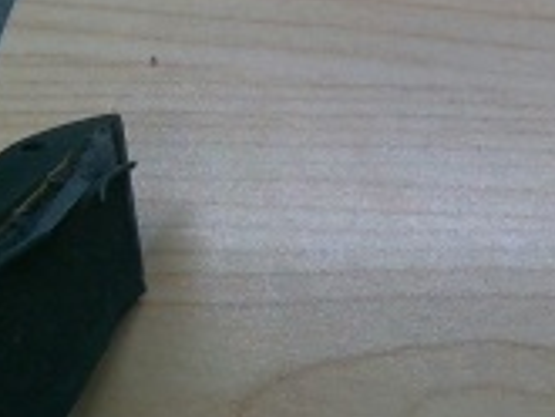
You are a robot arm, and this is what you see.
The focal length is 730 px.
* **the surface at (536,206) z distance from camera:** 0.11m
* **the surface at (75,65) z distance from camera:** 0.13m
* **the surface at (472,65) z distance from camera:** 0.12m
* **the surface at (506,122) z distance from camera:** 0.12m
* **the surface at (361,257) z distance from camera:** 0.11m
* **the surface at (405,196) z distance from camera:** 0.11m
